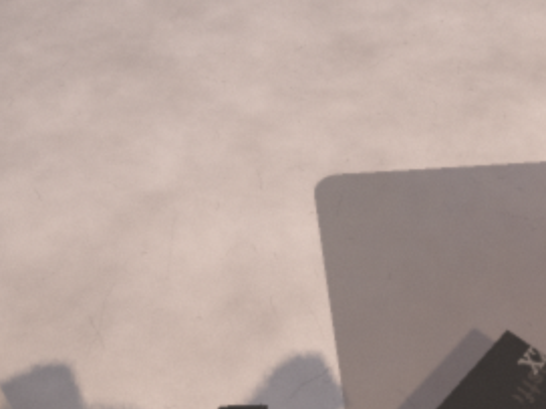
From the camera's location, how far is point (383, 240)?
34.3 centimetres

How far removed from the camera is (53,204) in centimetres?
36.9

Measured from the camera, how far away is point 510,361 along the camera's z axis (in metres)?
0.275

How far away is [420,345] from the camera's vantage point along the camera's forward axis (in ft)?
0.986

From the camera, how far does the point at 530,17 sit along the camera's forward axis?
48.8 cm

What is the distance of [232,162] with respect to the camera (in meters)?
0.387

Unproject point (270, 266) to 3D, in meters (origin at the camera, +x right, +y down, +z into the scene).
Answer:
(0.000, 0.029, 0.335)

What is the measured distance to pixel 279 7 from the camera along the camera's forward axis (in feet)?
1.650

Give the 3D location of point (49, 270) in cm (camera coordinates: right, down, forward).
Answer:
(-10.1, 3.0, 33.8)

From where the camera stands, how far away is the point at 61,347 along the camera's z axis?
0.309 metres

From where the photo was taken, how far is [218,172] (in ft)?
1.253
